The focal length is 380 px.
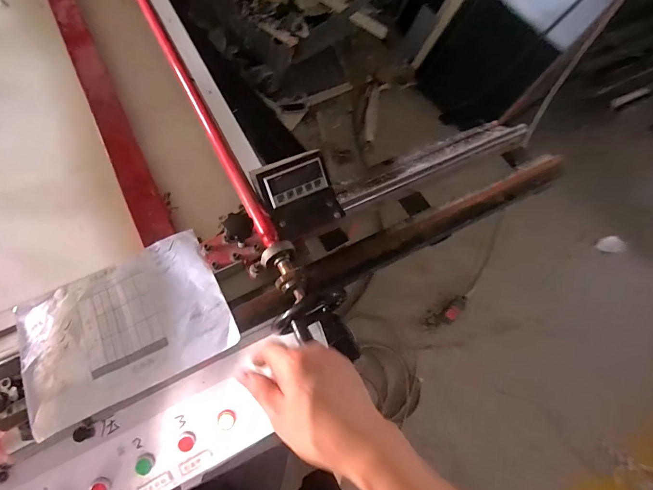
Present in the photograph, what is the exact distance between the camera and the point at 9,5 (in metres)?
0.843

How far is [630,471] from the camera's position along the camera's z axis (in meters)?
1.458

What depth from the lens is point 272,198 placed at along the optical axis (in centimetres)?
60.0

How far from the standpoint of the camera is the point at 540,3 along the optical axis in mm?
1690

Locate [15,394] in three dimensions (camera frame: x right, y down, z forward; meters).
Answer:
(-0.441, 0.212, 0.495)

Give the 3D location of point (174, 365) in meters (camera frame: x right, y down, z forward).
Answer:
(-0.219, 0.172, 0.519)

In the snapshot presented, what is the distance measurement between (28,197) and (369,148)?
1.492 m

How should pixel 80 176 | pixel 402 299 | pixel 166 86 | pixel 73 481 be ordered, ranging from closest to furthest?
pixel 73 481
pixel 80 176
pixel 166 86
pixel 402 299

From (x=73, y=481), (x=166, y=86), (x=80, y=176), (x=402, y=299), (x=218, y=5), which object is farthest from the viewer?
(x=218, y=5)

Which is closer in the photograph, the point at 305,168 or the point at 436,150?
the point at 305,168

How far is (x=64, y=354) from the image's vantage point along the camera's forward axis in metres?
0.509

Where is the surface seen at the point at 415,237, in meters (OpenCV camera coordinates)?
(0.149, -0.013, 0.659)

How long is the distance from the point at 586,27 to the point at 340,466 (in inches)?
77.07

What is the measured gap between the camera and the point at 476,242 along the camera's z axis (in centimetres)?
162.5

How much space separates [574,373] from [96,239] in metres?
1.849

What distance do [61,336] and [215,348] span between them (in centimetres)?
23.1

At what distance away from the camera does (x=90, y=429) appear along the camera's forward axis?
1.844ft

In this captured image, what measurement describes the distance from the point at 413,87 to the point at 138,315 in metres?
1.987

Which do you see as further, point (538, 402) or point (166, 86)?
point (538, 402)

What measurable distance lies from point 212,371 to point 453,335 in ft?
4.099

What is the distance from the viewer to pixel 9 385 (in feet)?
1.637

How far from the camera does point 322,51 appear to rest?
5.873 feet

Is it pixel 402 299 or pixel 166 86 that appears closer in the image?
pixel 166 86
